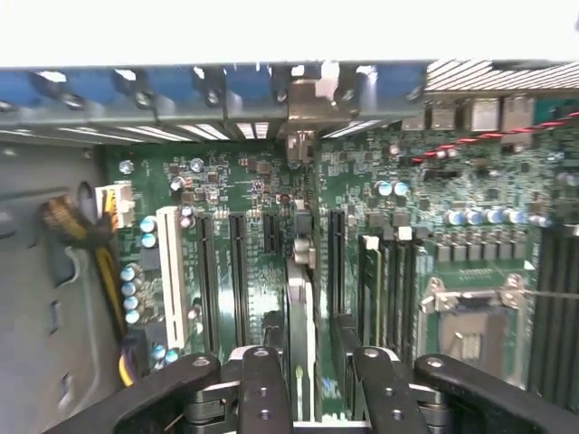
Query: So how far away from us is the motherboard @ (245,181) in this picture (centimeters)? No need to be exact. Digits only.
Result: 22
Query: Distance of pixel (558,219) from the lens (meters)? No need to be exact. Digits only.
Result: 0.23
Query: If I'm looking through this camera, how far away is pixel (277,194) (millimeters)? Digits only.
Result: 221
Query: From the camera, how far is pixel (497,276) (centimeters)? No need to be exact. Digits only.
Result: 24
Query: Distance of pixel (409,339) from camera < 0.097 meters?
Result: No.
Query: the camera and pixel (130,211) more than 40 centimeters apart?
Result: No.
